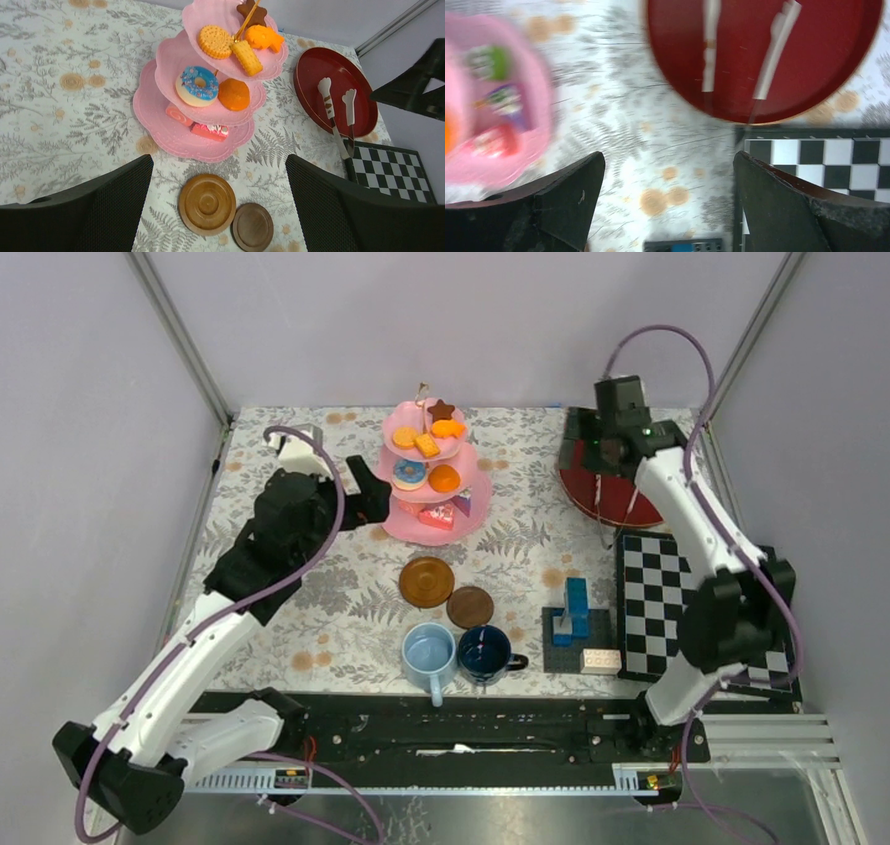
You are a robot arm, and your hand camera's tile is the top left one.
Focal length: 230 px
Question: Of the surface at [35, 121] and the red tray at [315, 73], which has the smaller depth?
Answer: The surface at [35, 121].

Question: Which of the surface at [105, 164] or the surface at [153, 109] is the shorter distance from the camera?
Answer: The surface at [105, 164].

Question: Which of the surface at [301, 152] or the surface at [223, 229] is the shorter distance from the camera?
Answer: The surface at [223, 229].

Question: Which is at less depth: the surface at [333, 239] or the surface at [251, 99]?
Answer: The surface at [333, 239].

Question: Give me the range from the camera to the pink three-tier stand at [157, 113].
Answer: Approx. 44.5 cm.

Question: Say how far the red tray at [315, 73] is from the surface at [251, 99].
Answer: Approx. 37.0 cm.

